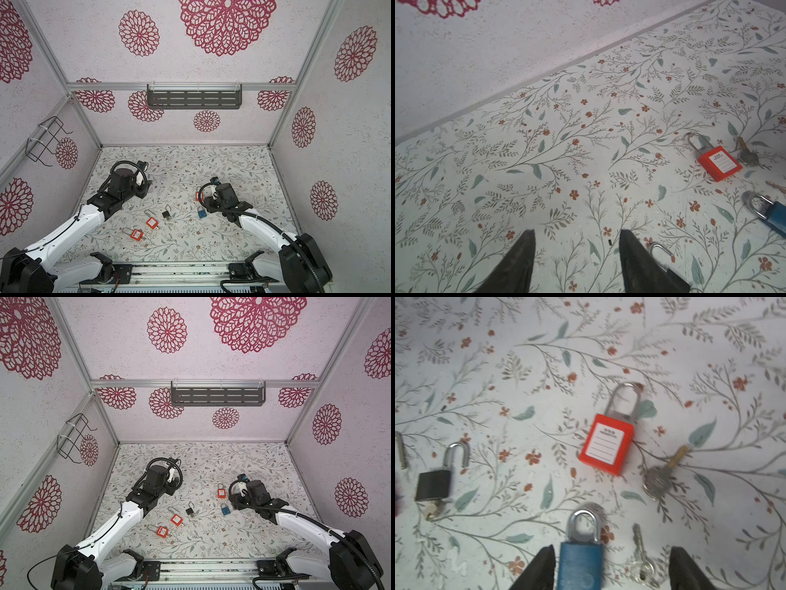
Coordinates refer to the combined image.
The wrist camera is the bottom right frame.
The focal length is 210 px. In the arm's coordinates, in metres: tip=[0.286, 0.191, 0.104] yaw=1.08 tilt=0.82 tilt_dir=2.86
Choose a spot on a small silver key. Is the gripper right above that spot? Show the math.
Small silver key: at (642, 565)
Spot straight below the gripper: (633, 538)
Offset right in the image ≈ 0.006 m
Offset up in the image ≈ -0.020 m
Image right, in the arm's axes = (cos(yaw), sin(yaw)) = (cos(1.08), sin(1.08)) = (0.471, 0.882)
Image up, in the arm's axes = (-sin(yaw), cos(yaw)) = (-0.882, 0.471)
Move = offset right · image right + offset up · image up = 0.006 · (0.471, 0.882) + (-0.020) · (-0.882, 0.471) = (0.020, -0.004) m
New position = tip + move = (0.286, 0.191) + (0.020, -0.004) = (0.306, 0.187) m
Length of the move = √(0.020² + (-0.004)²) = 0.02040 m
Lined up (within 0.02 m)? 0.02040 ≥ 0.02, so no
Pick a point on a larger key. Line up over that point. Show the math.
Larger key: at (660, 475)
Spot straight below the gripper: (633, 538)
Offset right in the image ≈ 0.026 m
Offset up in the image ≈ 0.048 m
Image right, in the arm's axes = (cos(yaw), sin(yaw)) = (cos(1.08), sin(1.08)) = (0.471, 0.882)
Image up, in the arm's axes = (-sin(yaw), cos(yaw)) = (-0.882, 0.471)
Move = offset right · image right + offset up · image up = 0.026 · (0.471, 0.882) + 0.048 · (-0.882, 0.471) = (-0.030, 0.046) m
New position = tip + move = (0.286, 0.191) + (-0.030, 0.046) = (0.256, 0.237) m
Length of the move = √((-0.030)² + 0.046²) = 0.055 m
Lined up before moving (within 0.02 m)? 0.055 ≥ 0.02, so no
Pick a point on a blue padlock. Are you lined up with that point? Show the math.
Blue padlock: at (580, 570)
Spot straight below the gripper: (633, 538)
Offset right in the image ≈ -0.043 m
Offset up in the image ≈ -0.022 m
Image right, in the arm's axes = (cos(yaw), sin(yaw)) = (cos(1.08), sin(1.08)) = (0.471, 0.882)
Image up, in the arm's axes = (-sin(yaw), cos(yaw)) = (-0.882, 0.471)
Move = offset right · image right + offset up · image up = -0.043 · (0.471, 0.882) + (-0.022) · (-0.882, 0.471) = (-0.001, -0.048) m
New position = tip + move = (0.286, 0.191) + (-0.001, -0.048) = (0.285, 0.143) m
Length of the move = √((-0.001)² + (-0.048)²) = 0.048 m
Lined up (within 0.02 m)? 0.048 ≥ 0.02, so no
